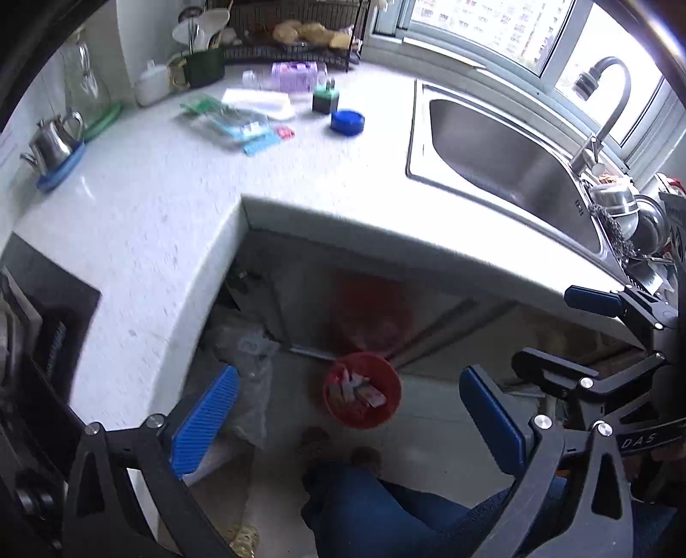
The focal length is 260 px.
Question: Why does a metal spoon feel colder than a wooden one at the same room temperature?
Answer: Metal conducts heat away from your skin faster than wood does.

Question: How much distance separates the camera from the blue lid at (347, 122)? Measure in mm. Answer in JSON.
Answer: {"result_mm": 304}

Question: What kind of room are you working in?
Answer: A kitchen

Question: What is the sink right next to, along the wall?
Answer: A window

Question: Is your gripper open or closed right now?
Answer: Open

